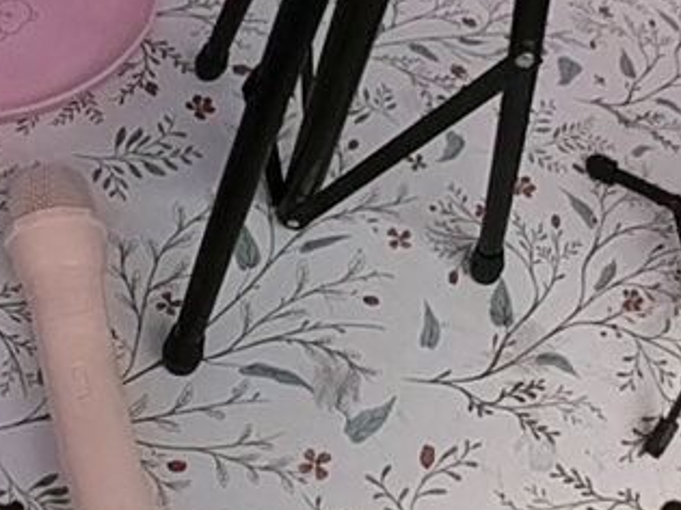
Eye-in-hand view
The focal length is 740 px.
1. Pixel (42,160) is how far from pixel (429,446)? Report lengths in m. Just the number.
0.248
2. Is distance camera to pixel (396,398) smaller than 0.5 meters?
yep
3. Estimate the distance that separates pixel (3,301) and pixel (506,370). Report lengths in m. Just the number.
0.255
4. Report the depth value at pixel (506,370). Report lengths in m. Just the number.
0.375
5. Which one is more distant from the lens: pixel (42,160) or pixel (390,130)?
pixel (390,130)
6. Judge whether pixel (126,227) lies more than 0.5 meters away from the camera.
nope
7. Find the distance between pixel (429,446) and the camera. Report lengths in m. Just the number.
0.346
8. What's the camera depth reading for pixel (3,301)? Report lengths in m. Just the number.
0.331
